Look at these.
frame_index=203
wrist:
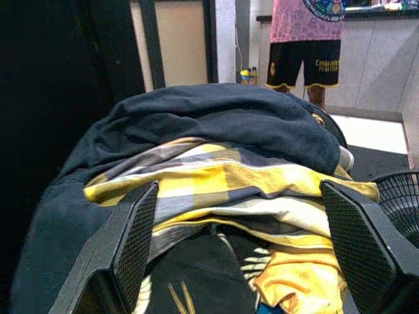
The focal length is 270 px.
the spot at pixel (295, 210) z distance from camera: 247 millimeters.
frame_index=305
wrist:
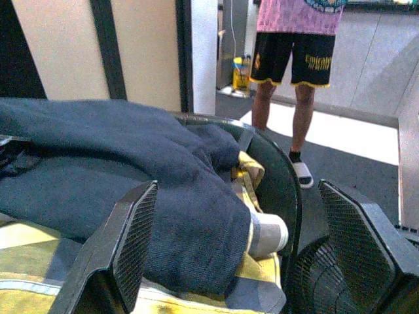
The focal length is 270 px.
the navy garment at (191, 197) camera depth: 197 millimeters.
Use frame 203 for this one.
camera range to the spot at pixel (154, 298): 201 millimeters.
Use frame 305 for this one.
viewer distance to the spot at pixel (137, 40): 891 millimeters.
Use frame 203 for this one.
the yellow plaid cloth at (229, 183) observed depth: 257 millimeters.
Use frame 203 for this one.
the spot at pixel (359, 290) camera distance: 81 millimeters.
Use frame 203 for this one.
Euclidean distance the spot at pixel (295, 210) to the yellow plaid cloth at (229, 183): 66 millimeters.
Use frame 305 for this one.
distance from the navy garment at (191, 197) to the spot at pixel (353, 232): 127 millimeters.
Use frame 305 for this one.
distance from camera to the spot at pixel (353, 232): 85 millimeters.
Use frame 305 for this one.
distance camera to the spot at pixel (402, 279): 66 millimeters.
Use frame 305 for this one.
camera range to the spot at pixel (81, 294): 64 millimeters.
